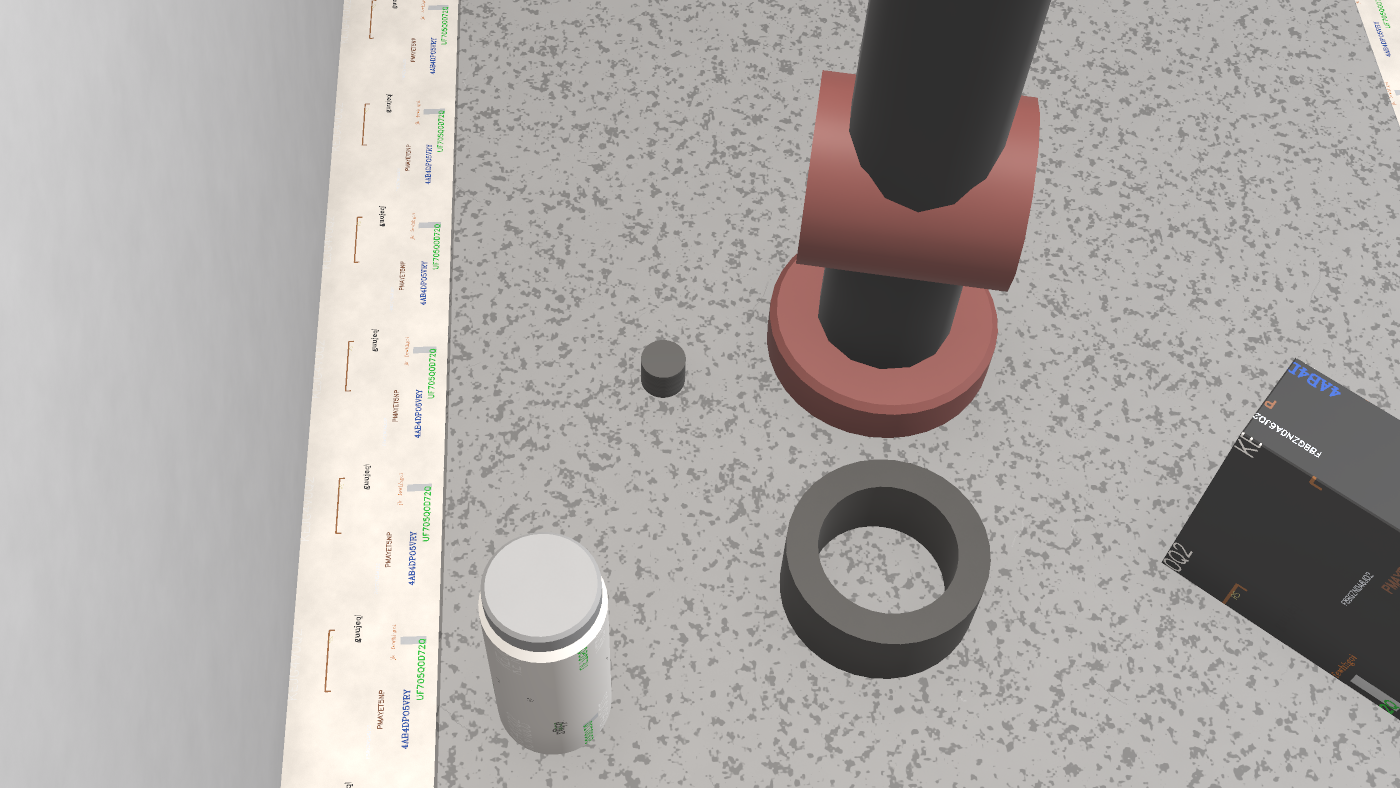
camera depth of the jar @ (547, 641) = 750 mm.
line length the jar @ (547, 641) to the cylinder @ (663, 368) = 266 mm.
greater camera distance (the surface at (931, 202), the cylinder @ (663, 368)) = The cylinder @ (663, 368).
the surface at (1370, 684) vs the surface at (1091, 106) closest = The surface at (1370, 684).
